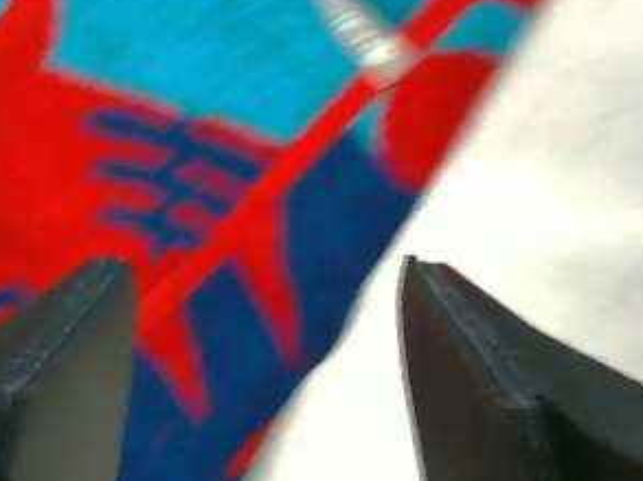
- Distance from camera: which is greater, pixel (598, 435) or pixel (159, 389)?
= pixel (159, 389)
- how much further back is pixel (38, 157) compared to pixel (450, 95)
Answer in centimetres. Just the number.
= 4.3
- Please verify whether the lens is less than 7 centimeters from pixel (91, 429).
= no
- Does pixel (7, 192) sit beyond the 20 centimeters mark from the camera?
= yes
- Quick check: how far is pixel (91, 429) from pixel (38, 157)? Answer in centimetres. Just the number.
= 21.4
